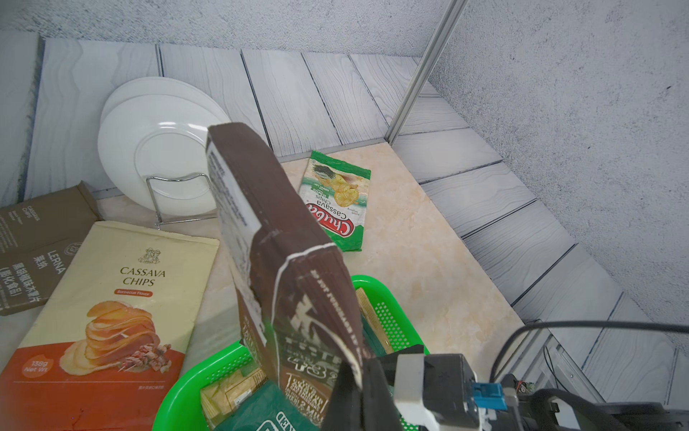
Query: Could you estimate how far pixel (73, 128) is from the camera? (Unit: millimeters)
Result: Seen from the camera, pixel (73, 128) lies at a depth of 384 millimeters.
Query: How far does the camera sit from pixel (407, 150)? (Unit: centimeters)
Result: The distance from the camera to pixel (407, 150) is 84.6 centimeters.
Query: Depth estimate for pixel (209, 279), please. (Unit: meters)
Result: The distance between the lens and pixel (209, 279) is 0.449 meters.
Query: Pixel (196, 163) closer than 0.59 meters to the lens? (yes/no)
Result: Yes
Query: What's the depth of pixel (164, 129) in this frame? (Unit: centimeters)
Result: Looking through the camera, pixel (164, 129) is about 36.6 centimeters away.
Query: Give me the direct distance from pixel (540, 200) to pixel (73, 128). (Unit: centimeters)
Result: Going straight from pixel (540, 200) to pixel (73, 128) covers 97.5 centimeters.
